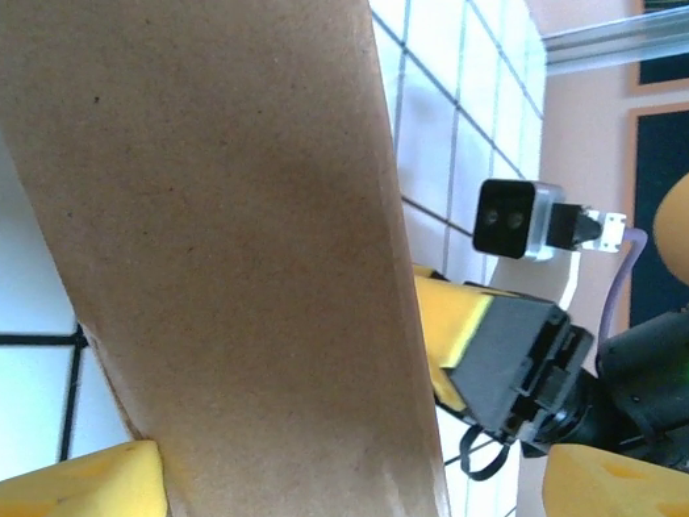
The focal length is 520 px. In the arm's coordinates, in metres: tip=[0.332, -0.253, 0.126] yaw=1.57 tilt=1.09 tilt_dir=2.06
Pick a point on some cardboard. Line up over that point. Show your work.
Cardboard: at (188, 108)
Where the gripper would land: (325, 461)
Gap right in the image ≈ -0.023 m
Gap up in the image ≈ 0.061 m
Image right, in the arm's axes = (cos(yaw), sin(yaw)) = (cos(1.57), sin(1.57)) = (0.001, 1.000)
Image up, in the arm's axes = (-sin(yaw), cos(yaw)) = (-1.000, 0.001)
Move = gap right * image right + gap up * image up = -0.023 * (0.001, 1.000) + 0.061 * (-1.000, 0.001) = (-0.061, -0.023) m
Target = tip + move = (0.332, -0.253) + (-0.061, -0.023) = (0.271, -0.276) m
Length of the move = sqrt((-0.061)^2 + (-0.023)^2) = 0.065 m
Already lined up (within 0.02 m)? 0.065 >= 0.02, so no
